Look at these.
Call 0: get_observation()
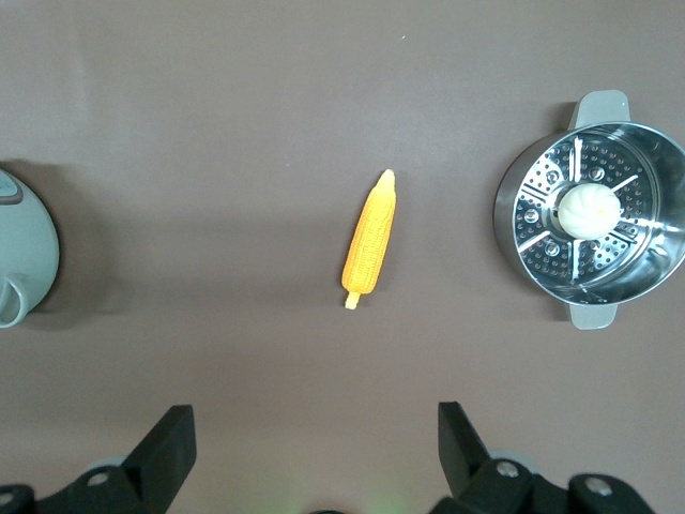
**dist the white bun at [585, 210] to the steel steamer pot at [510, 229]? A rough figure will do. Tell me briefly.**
About 112 mm apart.

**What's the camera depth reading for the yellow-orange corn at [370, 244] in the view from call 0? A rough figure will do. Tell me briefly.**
Looks like 590 mm.

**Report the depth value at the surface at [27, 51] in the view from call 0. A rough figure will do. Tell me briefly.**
Roughly 584 mm.

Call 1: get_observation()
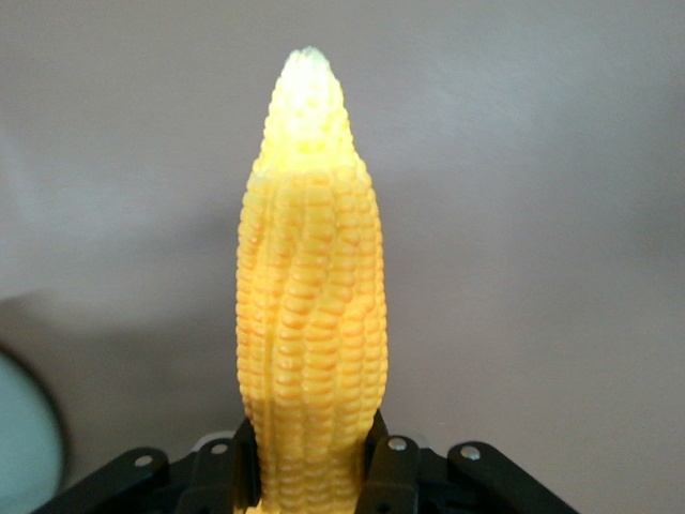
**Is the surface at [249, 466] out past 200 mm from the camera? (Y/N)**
N

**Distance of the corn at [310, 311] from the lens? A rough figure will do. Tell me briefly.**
111 mm, roughly.

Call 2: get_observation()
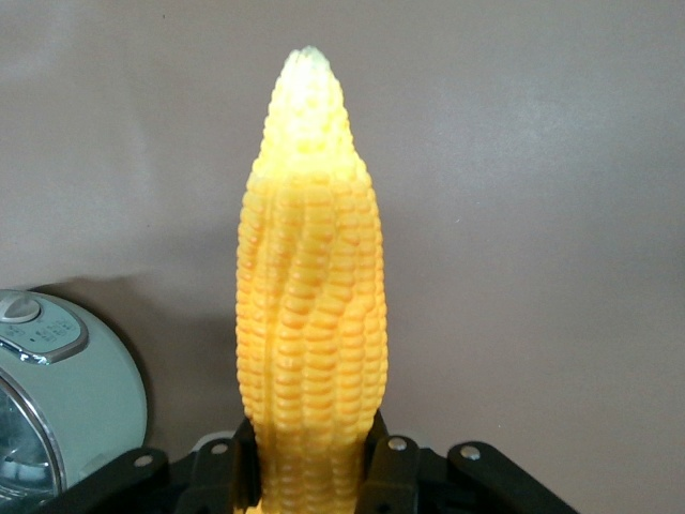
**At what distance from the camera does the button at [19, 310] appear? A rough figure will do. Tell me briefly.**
Roughly 384 mm.

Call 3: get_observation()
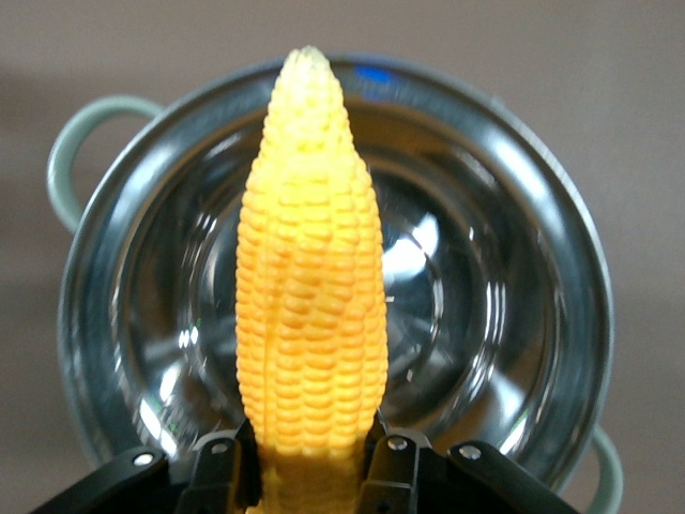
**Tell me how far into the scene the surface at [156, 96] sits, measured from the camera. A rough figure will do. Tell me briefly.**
Somewhere near 310 mm.

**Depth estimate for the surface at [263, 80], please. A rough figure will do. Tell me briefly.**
152 mm from the camera.

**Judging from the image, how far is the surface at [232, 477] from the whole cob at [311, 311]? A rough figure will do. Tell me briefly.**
About 44 mm apart.

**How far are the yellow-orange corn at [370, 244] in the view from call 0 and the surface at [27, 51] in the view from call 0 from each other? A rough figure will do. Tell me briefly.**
approx 559 mm

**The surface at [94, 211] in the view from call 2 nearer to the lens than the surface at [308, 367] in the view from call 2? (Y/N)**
N

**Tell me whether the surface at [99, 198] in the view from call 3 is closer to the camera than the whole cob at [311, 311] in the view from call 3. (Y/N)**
N

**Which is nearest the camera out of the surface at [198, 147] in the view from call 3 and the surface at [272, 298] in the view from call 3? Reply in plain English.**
The surface at [272, 298] in the view from call 3, I think.

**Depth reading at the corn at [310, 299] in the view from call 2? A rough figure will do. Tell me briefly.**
About 111 mm from the camera.

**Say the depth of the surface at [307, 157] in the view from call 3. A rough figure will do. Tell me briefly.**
About 107 mm from the camera.

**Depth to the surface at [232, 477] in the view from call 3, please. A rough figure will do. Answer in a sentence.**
It's 99 mm away.

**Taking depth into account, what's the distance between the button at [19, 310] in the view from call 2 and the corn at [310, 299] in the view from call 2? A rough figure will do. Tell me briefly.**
Estimated: 404 mm.

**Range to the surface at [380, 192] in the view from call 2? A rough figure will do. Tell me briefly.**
Roughly 394 mm.

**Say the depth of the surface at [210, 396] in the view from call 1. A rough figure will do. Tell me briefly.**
Roughly 401 mm.

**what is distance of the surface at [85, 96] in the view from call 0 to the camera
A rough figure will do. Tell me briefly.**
Roughly 594 mm from the viewpoint.

